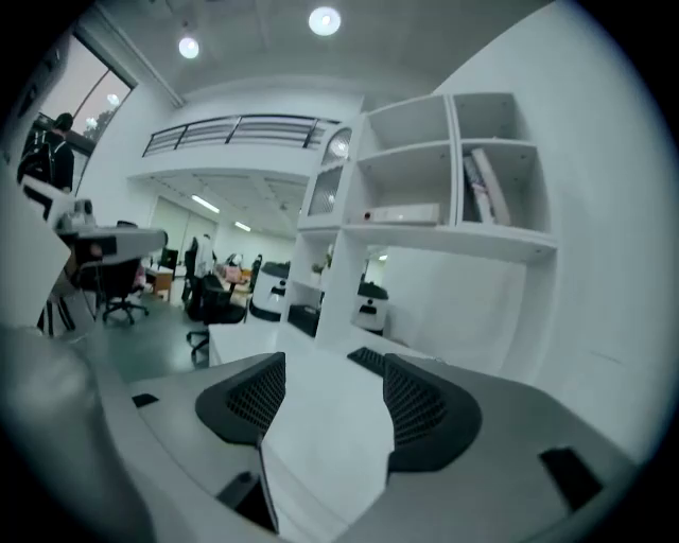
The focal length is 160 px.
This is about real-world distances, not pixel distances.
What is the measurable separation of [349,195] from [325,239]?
0.880 ft

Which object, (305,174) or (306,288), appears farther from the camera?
(305,174)

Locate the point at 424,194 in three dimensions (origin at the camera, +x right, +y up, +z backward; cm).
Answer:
(40.1, 37.0, -65.4)

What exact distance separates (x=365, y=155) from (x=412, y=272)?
3.260 feet

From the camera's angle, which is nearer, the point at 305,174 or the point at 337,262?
the point at 337,262

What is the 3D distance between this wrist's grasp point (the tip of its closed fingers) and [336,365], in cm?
50.6

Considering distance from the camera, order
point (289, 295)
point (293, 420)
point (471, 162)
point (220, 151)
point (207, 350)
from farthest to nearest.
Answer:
point (220, 151) > point (207, 350) > point (289, 295) > point (471, 162) > point (293, 420)

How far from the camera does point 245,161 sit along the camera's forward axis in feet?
6.270

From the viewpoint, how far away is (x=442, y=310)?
89.0 centimetres

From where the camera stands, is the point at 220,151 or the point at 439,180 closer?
the point at 439,180

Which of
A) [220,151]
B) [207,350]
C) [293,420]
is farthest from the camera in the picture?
[220,151]

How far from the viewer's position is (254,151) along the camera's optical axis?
190.5 cm

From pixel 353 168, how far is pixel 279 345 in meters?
0.792

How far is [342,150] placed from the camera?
68.6cm

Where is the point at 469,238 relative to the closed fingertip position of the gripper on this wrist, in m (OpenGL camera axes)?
(0.385, 0.156, -0.279)

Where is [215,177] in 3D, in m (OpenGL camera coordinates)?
(-2.492, 1.942, -2.476)

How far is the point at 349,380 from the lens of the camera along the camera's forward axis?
1.488ft

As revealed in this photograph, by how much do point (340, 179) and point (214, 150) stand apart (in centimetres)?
289.0

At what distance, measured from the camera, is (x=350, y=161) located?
2.069 ft

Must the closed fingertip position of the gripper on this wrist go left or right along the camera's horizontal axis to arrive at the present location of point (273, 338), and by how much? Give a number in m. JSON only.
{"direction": "left", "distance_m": 0.263}

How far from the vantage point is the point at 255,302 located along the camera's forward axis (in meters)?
1.293

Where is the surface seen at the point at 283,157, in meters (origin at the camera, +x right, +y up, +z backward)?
(-0.806, 1.692, -1.966)

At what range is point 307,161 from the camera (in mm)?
2008

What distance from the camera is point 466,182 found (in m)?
0.382

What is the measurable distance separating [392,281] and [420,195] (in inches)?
42.87

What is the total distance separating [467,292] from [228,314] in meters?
2.070

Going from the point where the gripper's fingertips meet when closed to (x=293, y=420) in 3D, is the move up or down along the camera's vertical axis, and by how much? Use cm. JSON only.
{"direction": "down", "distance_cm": 25.1}
